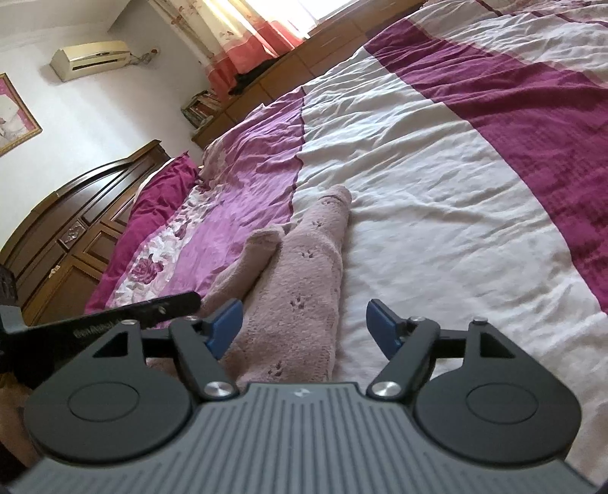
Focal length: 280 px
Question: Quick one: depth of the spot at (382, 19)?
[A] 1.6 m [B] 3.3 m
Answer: [A] 1.6 m

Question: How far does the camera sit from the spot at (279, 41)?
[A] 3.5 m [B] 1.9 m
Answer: [B] 1.9 m

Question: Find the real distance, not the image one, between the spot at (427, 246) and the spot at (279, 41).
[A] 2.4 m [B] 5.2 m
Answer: [A] 2.4 m

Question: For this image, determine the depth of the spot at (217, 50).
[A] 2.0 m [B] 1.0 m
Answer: [A] 2.0 m

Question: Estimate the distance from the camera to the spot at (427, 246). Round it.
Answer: 0.2 m

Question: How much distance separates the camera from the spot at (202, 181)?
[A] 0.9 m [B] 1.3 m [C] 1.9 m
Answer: [B] 1.3 m

